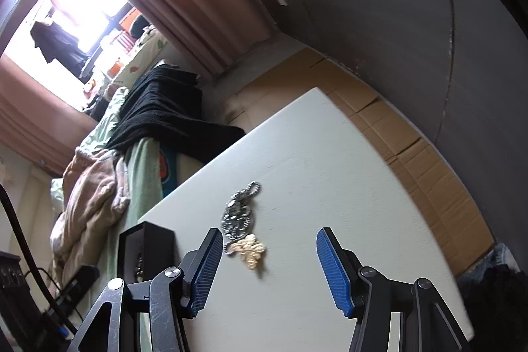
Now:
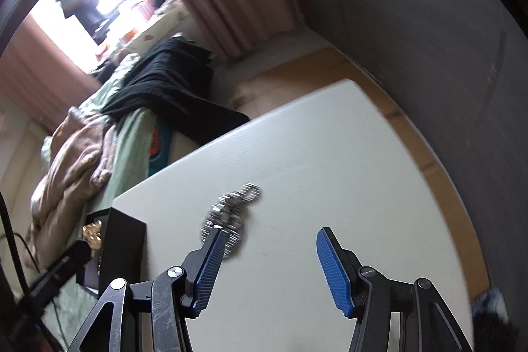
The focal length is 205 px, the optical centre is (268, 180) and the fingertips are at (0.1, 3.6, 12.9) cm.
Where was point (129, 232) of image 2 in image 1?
[162, 241]
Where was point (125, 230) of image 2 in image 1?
[158, 239]
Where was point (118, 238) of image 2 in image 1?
[154, 246]
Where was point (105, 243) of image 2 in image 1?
[144, 251]
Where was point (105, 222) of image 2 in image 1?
[141, 235]
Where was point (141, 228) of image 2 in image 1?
[171, 235]
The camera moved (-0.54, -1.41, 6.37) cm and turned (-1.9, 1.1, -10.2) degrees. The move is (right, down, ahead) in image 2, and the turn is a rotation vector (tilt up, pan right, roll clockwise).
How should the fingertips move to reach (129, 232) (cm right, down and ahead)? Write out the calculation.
Same point in image 1: (162, 241)
Lens distortion: too large to triangulate
Estimated depth ≈ 20.6 cm
Right of the camera ≈ -17.1 cm
Down from the camera ≈ 6.4 cm
Offset = (right, down, depth) - fingertips = (-17.1, 6.4, 20.6) - (0.1, 3.6, 12.9) = (-17.2, 2.8, 7.7) cm
Is that point where the fingertips would close? no
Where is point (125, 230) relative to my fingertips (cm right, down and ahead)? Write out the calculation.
Same point in image 1: (158, 239)
Lens distortion: too large to triangulate
Estimated depth ≈ 20.0 cm
Right of the camera ≈ -17.4 cm
Down from the camera ≈ 6.1 cm
Offset = (right, down, depth) - fingertips = (-17.4, 6.1, 20.0) - (0.1, 3.6, 12.9) = (-17.5, 2.5, 7.1) cm
Is that point where the fingertips would close? no
